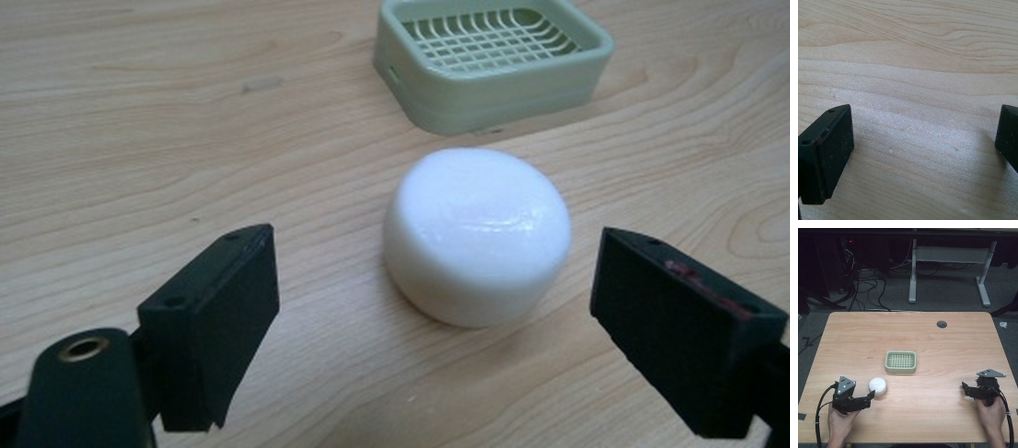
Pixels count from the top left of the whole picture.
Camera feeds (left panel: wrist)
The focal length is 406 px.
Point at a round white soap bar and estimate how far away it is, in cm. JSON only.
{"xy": [478, 234], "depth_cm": 13.1}
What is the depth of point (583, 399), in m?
0.142
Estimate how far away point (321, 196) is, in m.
0.182
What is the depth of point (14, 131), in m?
0.184
